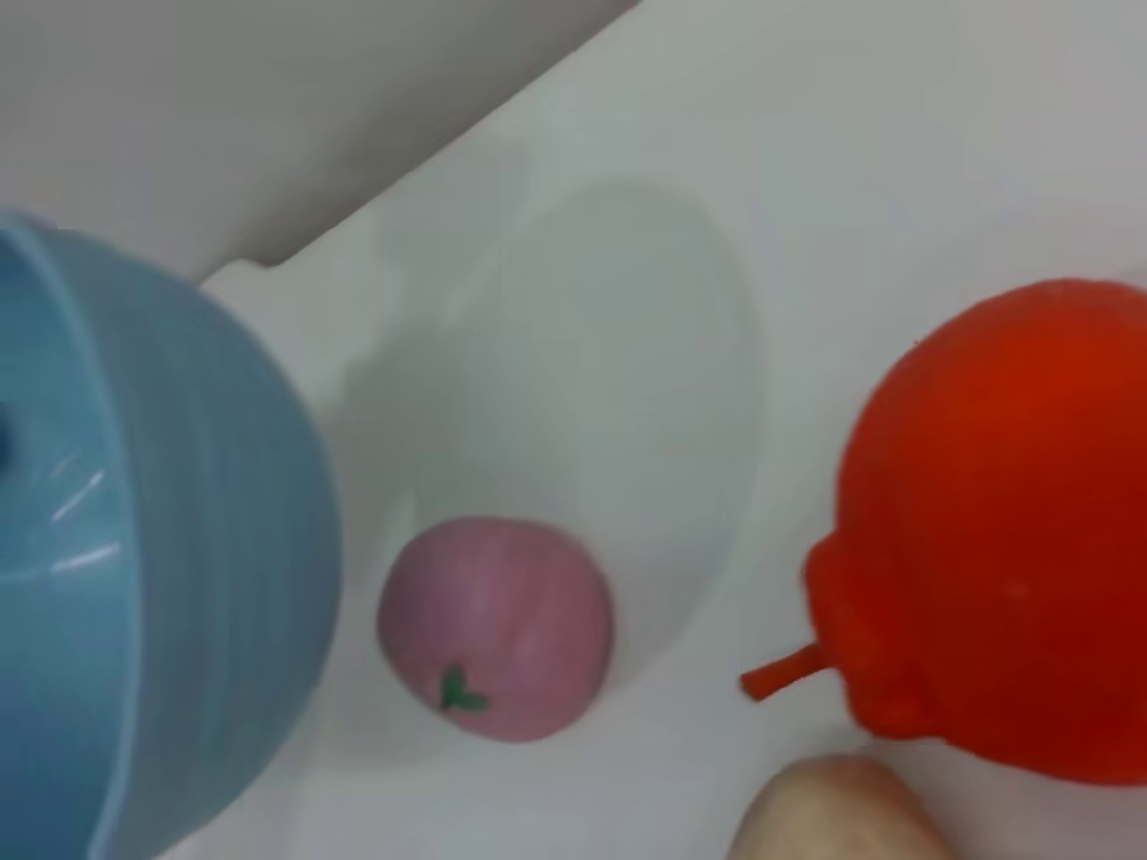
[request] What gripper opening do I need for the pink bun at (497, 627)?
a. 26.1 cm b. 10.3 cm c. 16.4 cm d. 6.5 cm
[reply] d. 6.5 cm
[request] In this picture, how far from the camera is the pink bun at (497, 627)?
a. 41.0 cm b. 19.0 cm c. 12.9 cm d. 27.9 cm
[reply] d. 27.9 cm
